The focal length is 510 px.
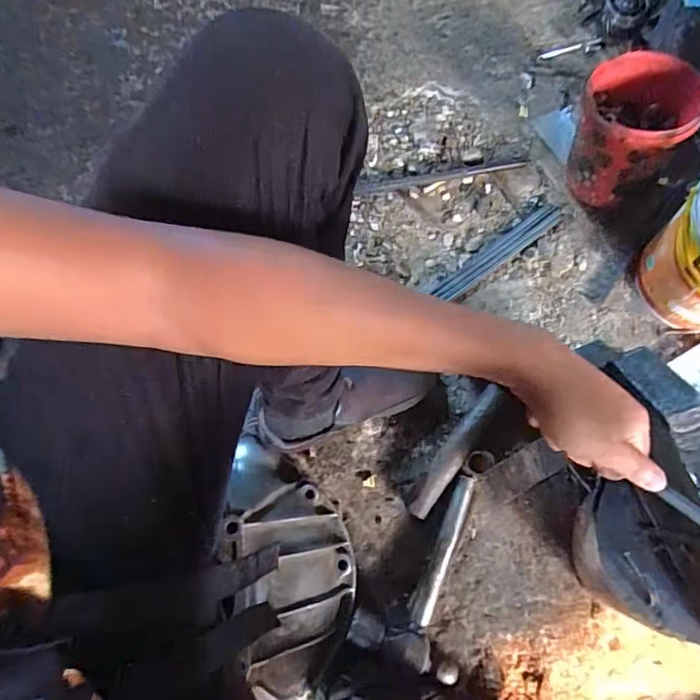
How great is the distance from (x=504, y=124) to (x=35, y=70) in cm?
87.7

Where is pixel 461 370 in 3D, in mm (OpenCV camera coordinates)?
(71, 13, 312)

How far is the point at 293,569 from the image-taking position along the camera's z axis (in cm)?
56.7

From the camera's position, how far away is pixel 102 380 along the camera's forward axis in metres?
0.369

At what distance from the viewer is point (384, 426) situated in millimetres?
722

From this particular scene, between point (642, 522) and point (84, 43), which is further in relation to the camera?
point (84, 43)

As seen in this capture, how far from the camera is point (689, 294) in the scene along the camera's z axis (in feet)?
2.090

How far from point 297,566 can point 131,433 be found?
285mm

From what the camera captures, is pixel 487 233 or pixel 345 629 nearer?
pixel 345 629

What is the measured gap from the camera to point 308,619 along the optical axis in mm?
563

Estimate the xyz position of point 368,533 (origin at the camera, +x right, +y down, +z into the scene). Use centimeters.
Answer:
(3.0, 24.8, 68.7)

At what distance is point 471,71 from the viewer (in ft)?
2.855

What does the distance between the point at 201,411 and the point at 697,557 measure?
0.472 metres

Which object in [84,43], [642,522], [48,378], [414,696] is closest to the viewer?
[48,378]

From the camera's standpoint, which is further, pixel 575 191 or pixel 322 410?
pixel 575 191

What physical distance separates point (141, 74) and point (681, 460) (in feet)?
3.425

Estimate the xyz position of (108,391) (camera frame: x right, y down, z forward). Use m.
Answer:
(-0.162, 0.028, 0.370)

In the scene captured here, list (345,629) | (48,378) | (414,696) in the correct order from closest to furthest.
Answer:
(48,378) → (414,696) → (345,629)

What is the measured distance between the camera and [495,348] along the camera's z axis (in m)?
0.290

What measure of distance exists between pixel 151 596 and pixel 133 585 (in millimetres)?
14

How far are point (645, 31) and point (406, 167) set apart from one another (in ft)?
1.612

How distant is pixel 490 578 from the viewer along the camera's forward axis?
649mm

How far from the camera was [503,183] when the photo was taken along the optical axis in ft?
2.672
